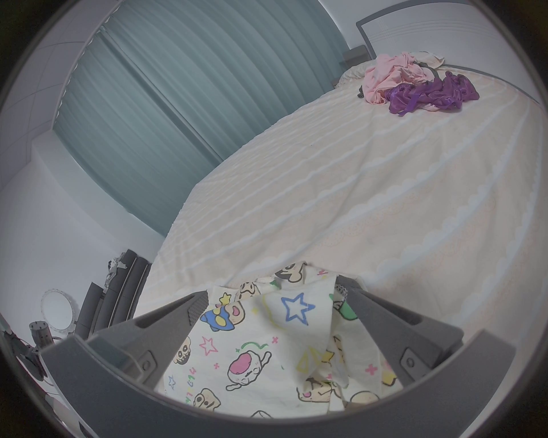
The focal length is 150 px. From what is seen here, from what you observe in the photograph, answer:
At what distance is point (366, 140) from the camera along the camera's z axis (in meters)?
0.26

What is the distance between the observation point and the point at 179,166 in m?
1.39

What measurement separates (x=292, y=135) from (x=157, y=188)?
1.76 meters

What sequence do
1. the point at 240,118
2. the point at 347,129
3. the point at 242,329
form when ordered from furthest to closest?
1. the point at 240,118
2. the point at 347,129
3. the point at 242,329

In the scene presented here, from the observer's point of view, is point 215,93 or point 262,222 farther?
point 215,93

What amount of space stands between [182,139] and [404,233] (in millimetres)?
1723

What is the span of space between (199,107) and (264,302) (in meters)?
1.60

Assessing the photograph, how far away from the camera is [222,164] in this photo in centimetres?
106.6

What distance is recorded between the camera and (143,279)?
144.6 centimetres

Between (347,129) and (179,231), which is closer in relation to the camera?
(347,129)

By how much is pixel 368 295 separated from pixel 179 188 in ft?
6.35

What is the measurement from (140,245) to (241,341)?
2.37 m

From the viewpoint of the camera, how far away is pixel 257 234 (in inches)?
10.90

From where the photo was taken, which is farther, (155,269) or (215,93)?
(215,93)

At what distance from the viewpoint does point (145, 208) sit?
5.346ft

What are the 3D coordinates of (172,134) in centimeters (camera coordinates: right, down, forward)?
(-100.3, -84.0, 116.6)

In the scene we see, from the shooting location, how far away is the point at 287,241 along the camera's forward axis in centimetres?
22.3

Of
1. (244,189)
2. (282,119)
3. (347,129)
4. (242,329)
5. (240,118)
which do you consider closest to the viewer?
(242,329)

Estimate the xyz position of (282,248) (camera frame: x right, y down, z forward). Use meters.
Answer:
(0.012, 0.043, 0.220)

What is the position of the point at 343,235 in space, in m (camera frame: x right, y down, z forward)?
(0.084, 0.020, 0.169)

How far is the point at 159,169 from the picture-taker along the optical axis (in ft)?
4.47

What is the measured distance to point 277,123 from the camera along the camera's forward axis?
92.5 centimetres

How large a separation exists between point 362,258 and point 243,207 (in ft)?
1.00
